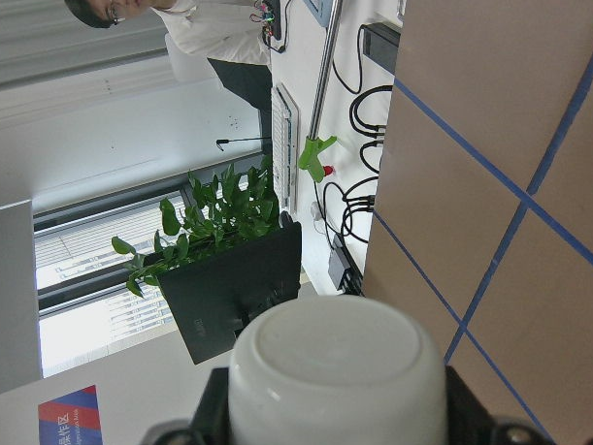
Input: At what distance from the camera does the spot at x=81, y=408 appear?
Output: 232.3 centimetres
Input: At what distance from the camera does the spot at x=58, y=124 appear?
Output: 330.7 centimetres
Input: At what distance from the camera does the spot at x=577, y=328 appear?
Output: 42.1 centimetres
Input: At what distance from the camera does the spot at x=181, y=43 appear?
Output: 146.6 centimetres
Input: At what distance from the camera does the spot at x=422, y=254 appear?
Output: 64.8 centimetres
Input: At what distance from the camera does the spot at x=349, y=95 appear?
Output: 87.1 centimetres
